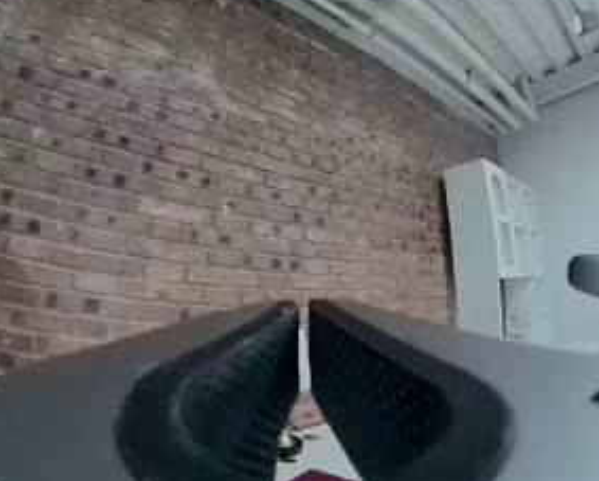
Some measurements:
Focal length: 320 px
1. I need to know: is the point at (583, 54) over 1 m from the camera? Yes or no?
Yes
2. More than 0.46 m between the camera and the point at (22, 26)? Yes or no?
Yes
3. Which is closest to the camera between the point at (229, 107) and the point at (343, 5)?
The point at (229, 107) is closest.
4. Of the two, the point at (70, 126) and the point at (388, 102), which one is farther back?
I think the point at (388, 102).
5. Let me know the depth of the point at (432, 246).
About 1.71 m.
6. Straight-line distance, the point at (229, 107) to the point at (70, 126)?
About 0.54 m apart.
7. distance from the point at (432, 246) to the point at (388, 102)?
~0.85 m
